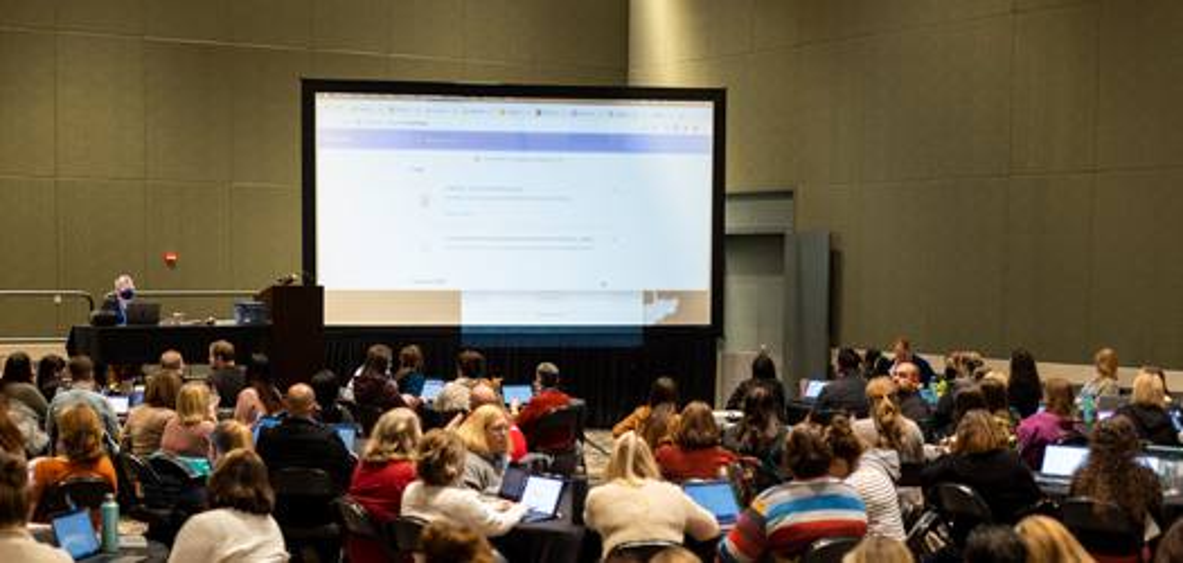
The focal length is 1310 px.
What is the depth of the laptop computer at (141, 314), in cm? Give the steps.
Edge pixels: (125, 312), (160, 312)
Physical size ≈ 31.3 cm
Size in pixels = 160 − 125 = 35 px
Distance from the camera = focal length × physical size / size in pixels = 1310 × 31.3 / 35 = 1171.5 cm
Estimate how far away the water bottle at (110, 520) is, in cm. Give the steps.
Edge pixels: (109, 493), (109, 554)
Physical size ≈ 23.7 cm
Size in pixels = 554 − 493 = 61 px
Distance from the camera = focal length × physical size / size in pixels = 1310 × 23.7 / 61 = 509.0 cm
